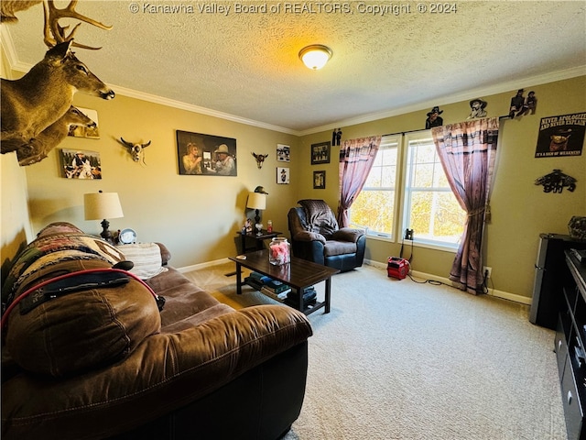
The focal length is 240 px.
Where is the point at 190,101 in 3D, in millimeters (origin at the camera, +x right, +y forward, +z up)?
(-1393, 3242, 1618)

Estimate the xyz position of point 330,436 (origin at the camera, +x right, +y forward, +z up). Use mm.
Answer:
(192, 1228, -1119)

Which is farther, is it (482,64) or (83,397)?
(482,64)

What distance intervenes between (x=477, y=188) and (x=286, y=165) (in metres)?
3.12

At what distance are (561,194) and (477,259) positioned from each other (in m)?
0.99

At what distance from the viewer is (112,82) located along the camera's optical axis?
2682 mm

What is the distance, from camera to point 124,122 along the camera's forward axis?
292cm

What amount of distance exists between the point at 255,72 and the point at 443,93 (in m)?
2.25

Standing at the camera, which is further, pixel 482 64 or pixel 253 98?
pixel 253 98

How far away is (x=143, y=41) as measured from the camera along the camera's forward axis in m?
1.91

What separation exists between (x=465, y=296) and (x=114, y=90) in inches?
187

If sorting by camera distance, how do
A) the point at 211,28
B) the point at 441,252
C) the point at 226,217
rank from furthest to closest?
the point at 226,217 → the point at 441,252 → the point at 211,28

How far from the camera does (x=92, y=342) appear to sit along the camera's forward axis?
0.61m

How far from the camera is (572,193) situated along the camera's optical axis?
233 centimetres

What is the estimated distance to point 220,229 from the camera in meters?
3.93

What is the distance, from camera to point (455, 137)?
295cm

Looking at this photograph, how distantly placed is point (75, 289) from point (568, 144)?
12.5 feet

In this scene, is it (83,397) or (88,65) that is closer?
(83,397)

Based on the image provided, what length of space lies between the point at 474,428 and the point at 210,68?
10.9 feet

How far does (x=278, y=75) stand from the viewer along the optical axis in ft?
8.11

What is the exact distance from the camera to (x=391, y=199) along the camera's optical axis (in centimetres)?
372

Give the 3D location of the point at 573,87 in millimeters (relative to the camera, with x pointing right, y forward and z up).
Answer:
(2697, 2283, 1271)

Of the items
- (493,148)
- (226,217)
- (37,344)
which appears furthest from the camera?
(226,217)
